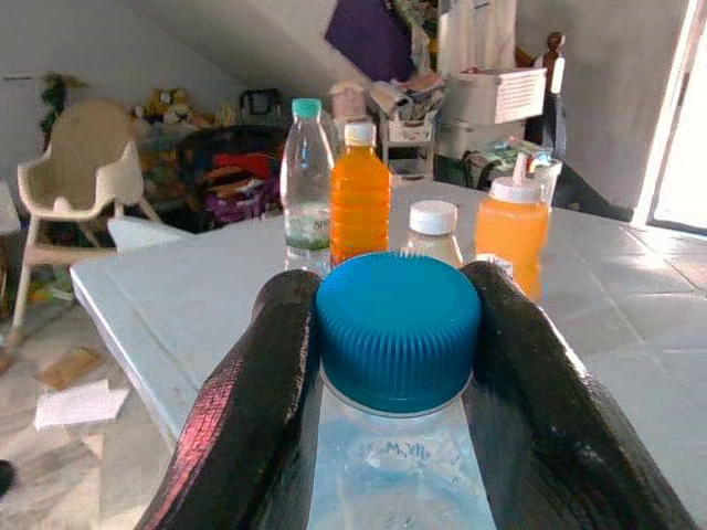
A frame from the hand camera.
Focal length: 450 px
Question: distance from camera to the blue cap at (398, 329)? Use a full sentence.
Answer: The blue cap at (398, 329) appears at a camera distance of 7.3 cm.

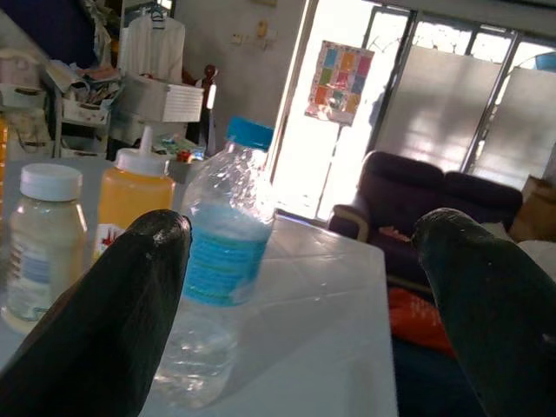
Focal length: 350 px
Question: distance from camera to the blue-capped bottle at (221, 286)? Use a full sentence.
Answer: The blue-capped bottle at (221, 286) appears at a camera distance of 21.4 cm.

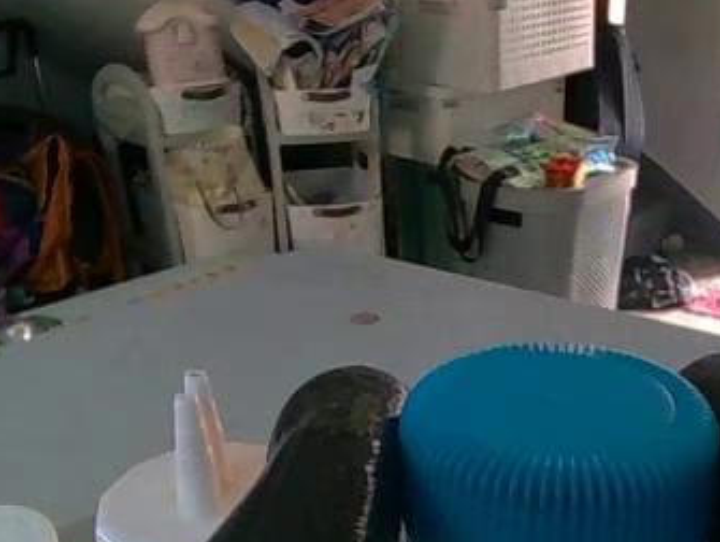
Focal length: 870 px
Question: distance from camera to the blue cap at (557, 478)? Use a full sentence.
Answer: The blue cap at (557, 478) appears at a camera distance of 6.9 cm.

